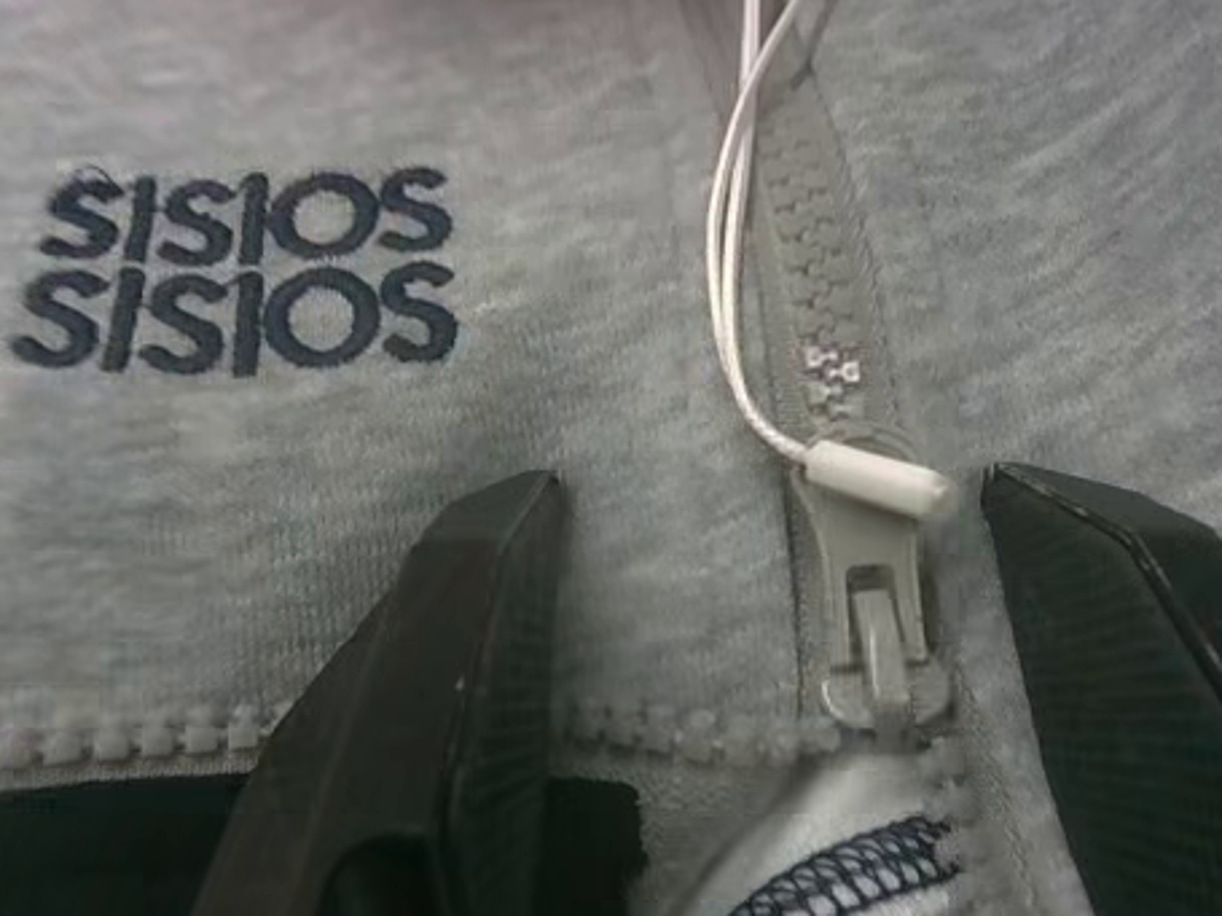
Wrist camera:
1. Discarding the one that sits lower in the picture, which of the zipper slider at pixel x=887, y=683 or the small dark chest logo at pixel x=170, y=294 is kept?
The small dark chest logo.
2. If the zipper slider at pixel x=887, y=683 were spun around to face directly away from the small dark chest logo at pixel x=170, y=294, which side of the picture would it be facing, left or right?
Right.
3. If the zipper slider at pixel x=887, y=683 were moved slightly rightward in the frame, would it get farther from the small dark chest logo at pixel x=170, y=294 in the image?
Yes.
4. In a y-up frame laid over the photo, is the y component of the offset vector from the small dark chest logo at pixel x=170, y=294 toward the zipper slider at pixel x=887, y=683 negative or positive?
Negative.
